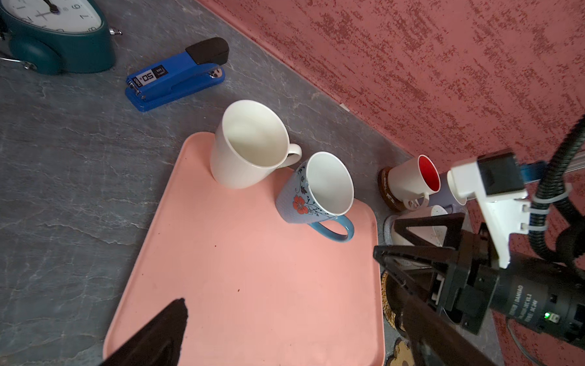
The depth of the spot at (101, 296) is 0.21 m.
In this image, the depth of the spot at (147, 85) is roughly 0.27 m.
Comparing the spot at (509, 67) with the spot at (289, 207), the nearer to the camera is the spot at (289, 207).
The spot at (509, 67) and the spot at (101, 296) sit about 0.75 m from each other.
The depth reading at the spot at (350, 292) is 0.37 m.
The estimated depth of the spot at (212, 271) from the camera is 0.27 m.
